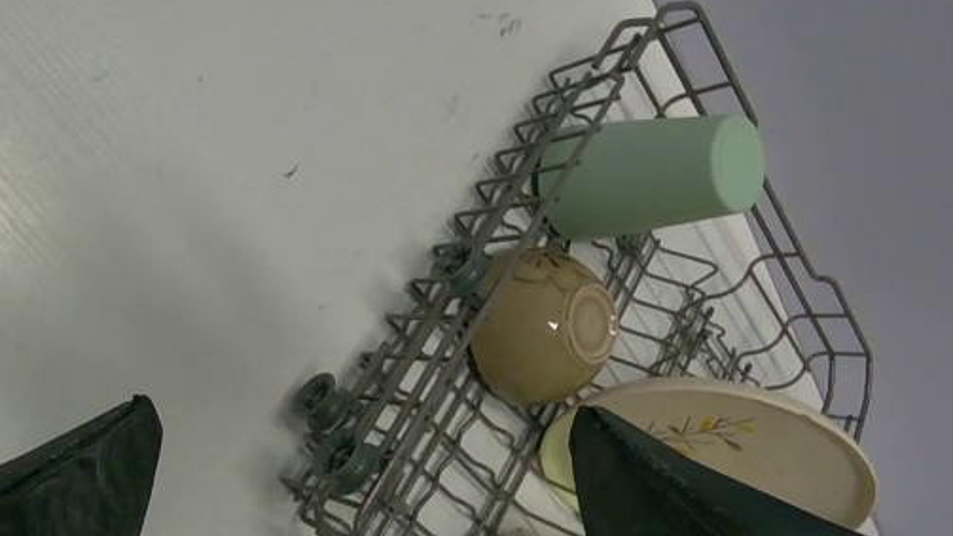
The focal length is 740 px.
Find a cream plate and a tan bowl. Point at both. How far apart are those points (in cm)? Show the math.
Cream plate: pixel (758, 436), depth: about 45.3 cm
Tan bowl: pixel (542, 341), depth: about 46.7 cm
Difference across the image: about 14.3 cm
Depth difference = 46.7 - 45.3 = 1.4 cm
Distance = sqrt(difference across the image^2 + depth difference^2) = sqrt(14.3^2 + 1.4^2) = 14.4 cm
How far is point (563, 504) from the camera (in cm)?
57.1
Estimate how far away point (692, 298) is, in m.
0.671
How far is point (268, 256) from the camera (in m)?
0.414
